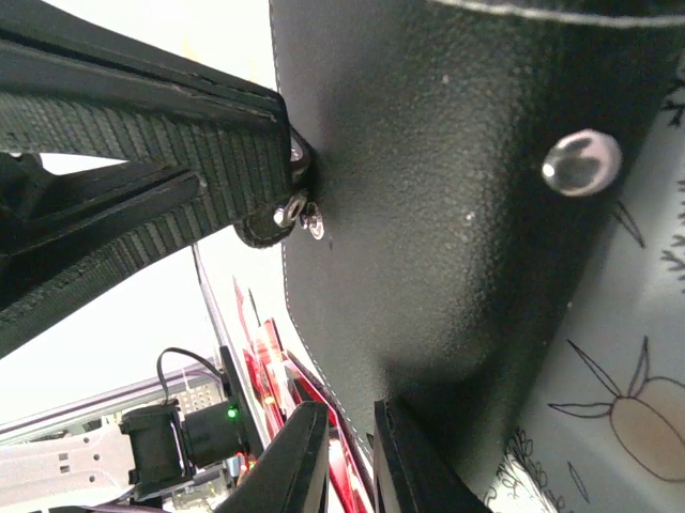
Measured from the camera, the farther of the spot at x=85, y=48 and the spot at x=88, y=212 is the spot at x=88, y=212.
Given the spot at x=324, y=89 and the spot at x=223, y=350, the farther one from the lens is the spot at x=223, y=350.
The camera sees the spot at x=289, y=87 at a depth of 9 centimeters.
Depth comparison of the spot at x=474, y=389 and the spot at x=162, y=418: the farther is the spot at x=162, y=418.
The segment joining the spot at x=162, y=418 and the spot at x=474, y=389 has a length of 50 centimeters.
